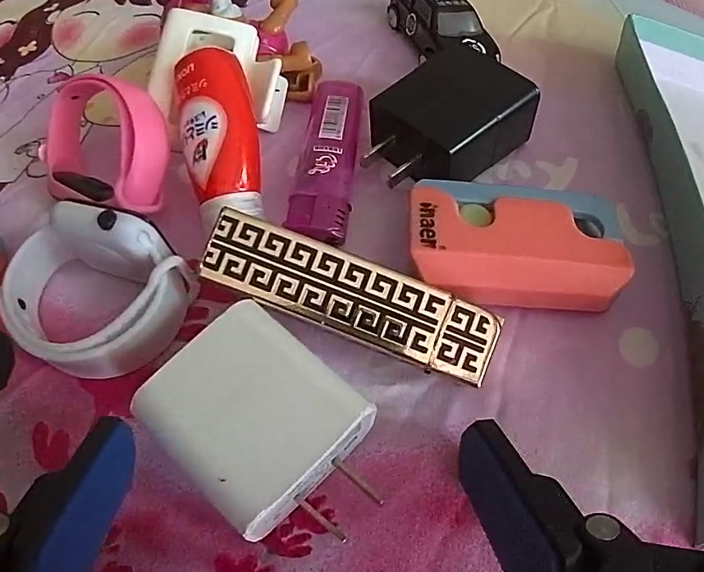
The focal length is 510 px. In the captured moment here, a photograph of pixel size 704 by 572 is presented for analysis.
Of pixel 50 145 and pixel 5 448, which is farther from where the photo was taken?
pixel 50 145

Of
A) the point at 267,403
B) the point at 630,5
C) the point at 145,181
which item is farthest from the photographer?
the point at 630,5

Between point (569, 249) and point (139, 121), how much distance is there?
0.136 metres

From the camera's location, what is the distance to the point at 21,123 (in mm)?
197

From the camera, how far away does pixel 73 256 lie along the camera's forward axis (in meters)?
0.151

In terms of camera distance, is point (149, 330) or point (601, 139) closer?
point (149, 330)

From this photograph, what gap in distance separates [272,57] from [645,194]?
0.512 ft

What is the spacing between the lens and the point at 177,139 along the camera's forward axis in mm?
161

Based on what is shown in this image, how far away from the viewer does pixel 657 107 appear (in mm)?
162

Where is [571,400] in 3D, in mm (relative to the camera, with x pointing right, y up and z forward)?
(63, -32, 131)

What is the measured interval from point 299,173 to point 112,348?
8.2 centimetres

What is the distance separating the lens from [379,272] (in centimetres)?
12.4

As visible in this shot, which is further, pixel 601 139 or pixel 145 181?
pixel 601 139

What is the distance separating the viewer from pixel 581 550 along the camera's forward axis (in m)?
0.070

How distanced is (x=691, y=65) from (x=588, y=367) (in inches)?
7.44

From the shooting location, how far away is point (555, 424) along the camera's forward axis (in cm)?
12.7

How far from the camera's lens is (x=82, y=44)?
230mm

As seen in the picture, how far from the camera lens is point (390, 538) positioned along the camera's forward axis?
4.33 inches

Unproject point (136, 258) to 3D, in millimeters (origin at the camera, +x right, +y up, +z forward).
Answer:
(-58, 8, 127)

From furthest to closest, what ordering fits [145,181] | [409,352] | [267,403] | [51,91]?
[51,91] → [145,181] → [409,352] → [267,403]

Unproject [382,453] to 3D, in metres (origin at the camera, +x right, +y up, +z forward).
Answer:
(0.008, -0.042, 0.123)

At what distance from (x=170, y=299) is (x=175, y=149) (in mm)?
66

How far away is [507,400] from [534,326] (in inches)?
1.02
